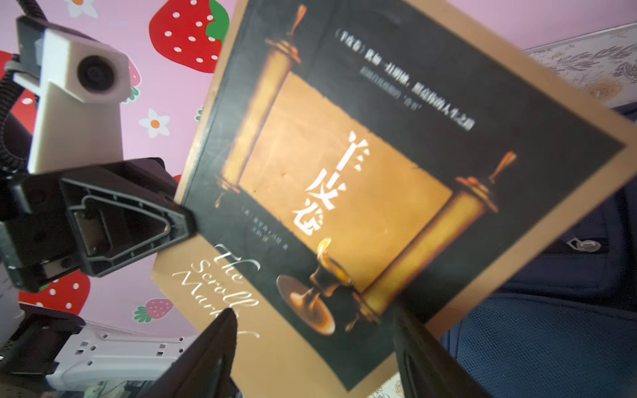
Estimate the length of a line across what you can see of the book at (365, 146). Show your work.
Real span ≈ 20.0 cm
Edge pixels: (175, 305), (497, 37)
Apparent span = √((497 - 175)² + (305 - 37)²) = 419 px
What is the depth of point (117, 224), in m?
0.127
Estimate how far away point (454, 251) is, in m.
0.084
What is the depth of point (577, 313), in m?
0.167
